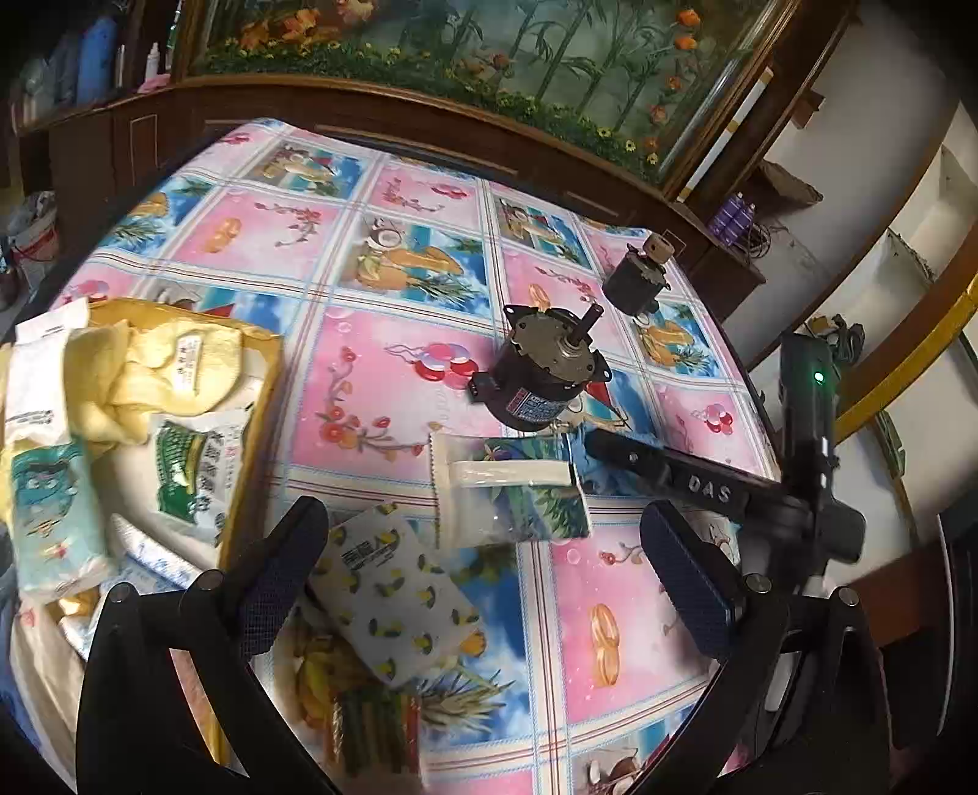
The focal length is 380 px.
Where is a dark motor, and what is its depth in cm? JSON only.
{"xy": [544, 373], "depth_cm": 20.1}
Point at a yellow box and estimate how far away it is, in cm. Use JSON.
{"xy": [257, 441], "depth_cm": 14.0}
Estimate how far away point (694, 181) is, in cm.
117.7
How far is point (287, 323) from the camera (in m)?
0.221
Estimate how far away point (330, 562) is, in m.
0.137
